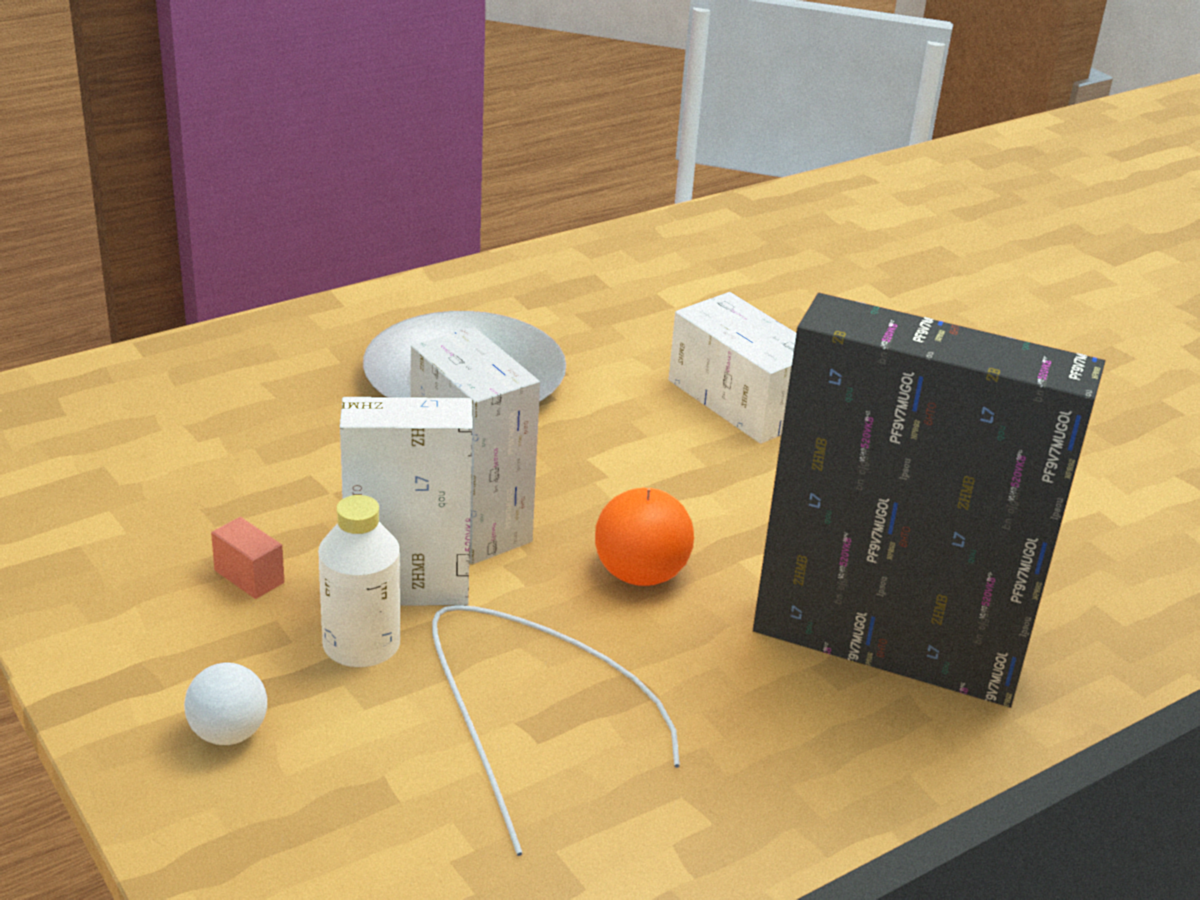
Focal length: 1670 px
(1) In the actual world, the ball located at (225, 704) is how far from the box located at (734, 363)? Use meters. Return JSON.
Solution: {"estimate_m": 0.59}
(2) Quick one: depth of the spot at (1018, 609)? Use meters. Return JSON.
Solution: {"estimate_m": 1.21}
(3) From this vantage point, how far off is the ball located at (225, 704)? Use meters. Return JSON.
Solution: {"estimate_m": 1.14}
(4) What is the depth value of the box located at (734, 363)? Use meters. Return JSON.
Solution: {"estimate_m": 1.52}
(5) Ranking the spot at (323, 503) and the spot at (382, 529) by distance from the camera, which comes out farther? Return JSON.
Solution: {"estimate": "spot at (323, 503)"}
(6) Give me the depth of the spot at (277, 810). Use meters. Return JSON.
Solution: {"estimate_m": 1.13}
